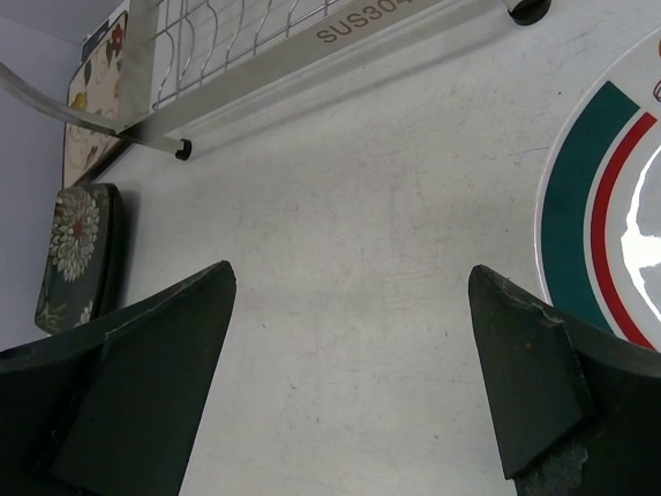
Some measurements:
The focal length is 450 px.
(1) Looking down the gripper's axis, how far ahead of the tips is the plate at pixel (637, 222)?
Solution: 50 mm or so.
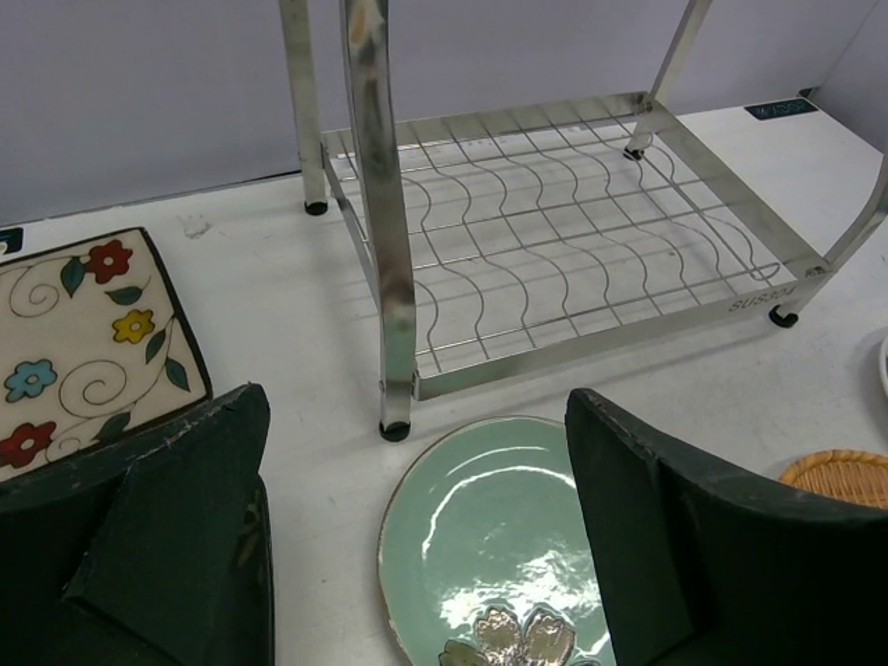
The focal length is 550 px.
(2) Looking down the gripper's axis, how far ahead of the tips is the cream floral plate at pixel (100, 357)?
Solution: 171 mm or so.
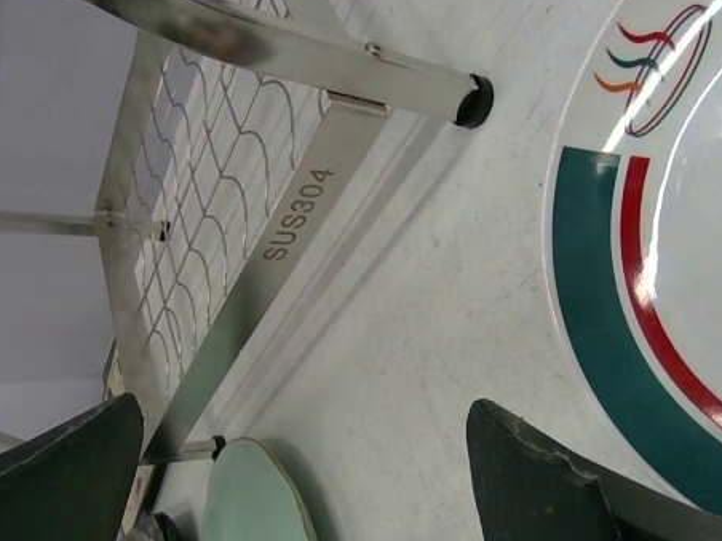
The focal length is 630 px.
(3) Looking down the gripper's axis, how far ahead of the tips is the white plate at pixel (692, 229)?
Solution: 74 mm or so.
